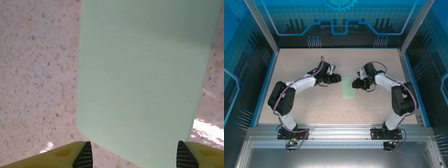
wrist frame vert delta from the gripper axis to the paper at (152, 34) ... up: 1.0 inches
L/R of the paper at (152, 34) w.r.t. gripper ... right
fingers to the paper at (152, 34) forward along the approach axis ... 2.7 inches
